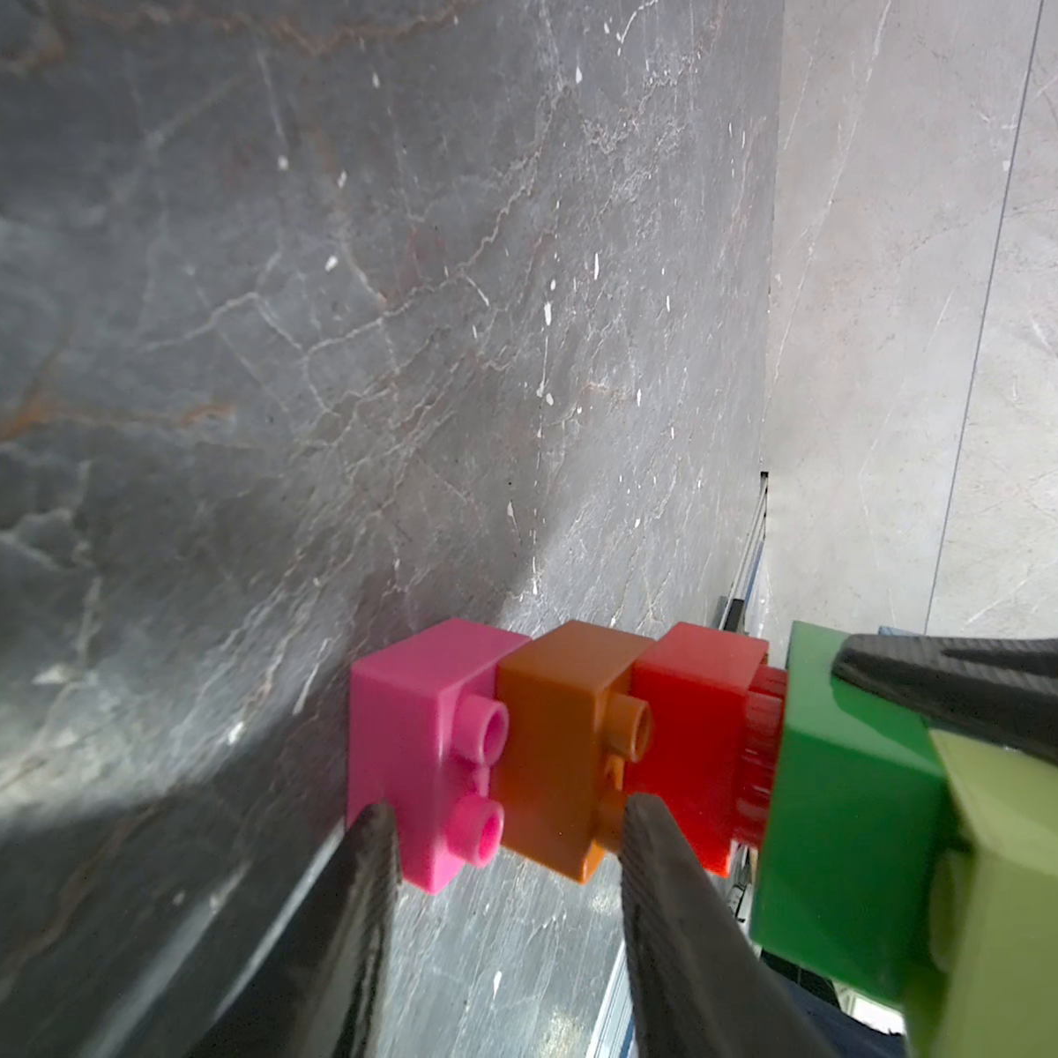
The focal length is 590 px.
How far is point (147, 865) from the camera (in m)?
0.07
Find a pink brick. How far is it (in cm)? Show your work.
Pixel: (426, 718)
Opposite edges: (350, 742), (494, 763)
Size in the image = √((494 − 350)² + (763 − 742)²) = 146 px
Actual size ≈ 2.4 cm
Depth = focal length × actual size ÷ size in the image = 590 × 2.4 ÷ 146 = 9.7 cm
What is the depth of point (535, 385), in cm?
14.9
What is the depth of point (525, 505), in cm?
15.0
